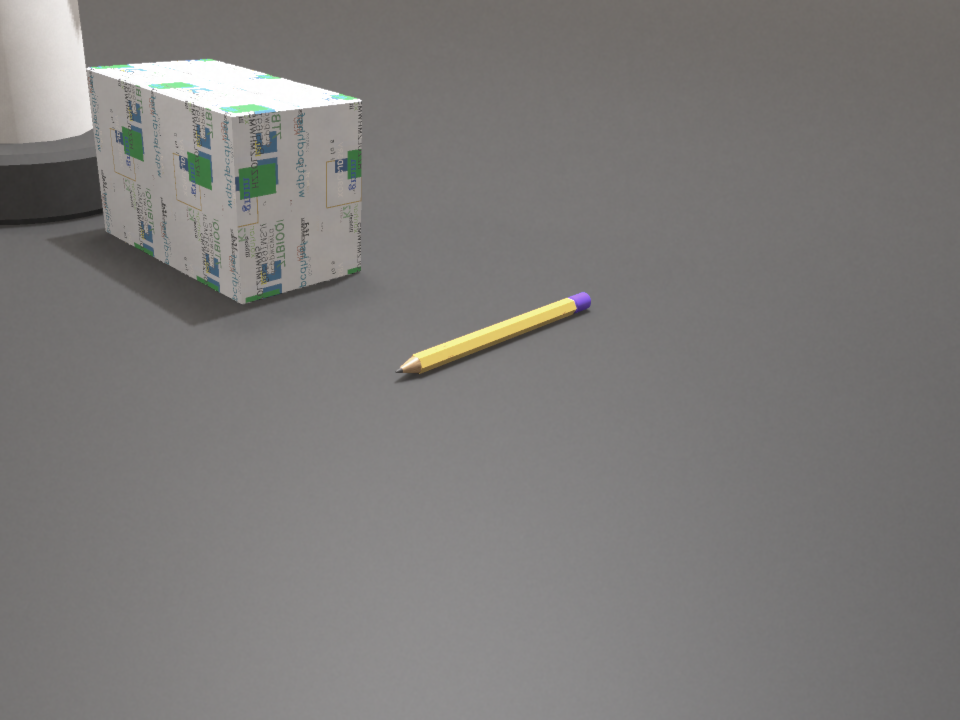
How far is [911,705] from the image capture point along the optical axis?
208mm

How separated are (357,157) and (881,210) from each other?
35.8 centimetres

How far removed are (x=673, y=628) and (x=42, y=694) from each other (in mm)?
144

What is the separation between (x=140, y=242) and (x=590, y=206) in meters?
0.258

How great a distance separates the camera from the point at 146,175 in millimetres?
410

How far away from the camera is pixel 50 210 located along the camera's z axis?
1.503 feet

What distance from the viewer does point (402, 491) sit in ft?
0.889

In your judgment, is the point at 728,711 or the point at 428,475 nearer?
the point at 728,711

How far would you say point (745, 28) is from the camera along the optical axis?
159.2 cm

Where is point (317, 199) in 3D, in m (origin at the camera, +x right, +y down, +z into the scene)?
(-0.070, -0.069, 0.395)

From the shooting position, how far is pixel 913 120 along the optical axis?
884 millimetres

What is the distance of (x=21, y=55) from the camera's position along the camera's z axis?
44.8cm

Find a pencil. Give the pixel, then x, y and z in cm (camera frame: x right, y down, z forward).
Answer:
[494, 334], at (0.6, -1.0, 36.2)

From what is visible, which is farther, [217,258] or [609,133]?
[609,133]

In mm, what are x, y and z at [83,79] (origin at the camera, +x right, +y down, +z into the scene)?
(-209, -148, 486)

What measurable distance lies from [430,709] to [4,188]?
0.366 metres

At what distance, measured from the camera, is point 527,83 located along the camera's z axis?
93.4 centimetres

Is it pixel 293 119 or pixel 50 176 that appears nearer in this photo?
pixel 293 119
